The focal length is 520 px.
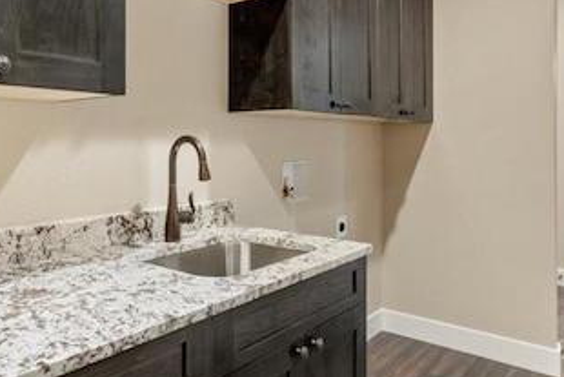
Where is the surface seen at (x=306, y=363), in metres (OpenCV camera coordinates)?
(0.06, 0.49, 1.51)

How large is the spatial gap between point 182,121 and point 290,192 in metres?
0.78

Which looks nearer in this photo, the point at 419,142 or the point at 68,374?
the point at 68,374

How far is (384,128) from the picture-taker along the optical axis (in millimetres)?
3366

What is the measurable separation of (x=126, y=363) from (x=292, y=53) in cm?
128

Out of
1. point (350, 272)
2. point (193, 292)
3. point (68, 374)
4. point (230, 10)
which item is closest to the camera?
point (68, 374)

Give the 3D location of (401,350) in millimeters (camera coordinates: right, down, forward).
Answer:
(684, 937, 3186)

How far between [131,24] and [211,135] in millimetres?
559

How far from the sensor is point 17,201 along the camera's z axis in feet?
4.65

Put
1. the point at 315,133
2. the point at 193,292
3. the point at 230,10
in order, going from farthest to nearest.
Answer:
1. the point at 315,133
2. the point at 230,10
3. the point at 193,292

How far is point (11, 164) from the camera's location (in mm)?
1401

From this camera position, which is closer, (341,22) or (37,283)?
(37,283)

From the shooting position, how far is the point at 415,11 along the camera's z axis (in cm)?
288

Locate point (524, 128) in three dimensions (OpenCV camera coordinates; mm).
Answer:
(1301, -336, 2901)

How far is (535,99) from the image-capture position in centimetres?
286

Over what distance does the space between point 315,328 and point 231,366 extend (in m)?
0.38

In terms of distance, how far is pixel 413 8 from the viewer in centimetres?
285

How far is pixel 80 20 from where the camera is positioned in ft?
3.78

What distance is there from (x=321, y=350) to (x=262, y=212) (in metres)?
0.92

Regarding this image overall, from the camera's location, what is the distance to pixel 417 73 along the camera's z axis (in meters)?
2.94

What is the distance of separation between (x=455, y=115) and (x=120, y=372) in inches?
104

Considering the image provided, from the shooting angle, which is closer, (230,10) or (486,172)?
(230,10)

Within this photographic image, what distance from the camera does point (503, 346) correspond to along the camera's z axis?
306 cm
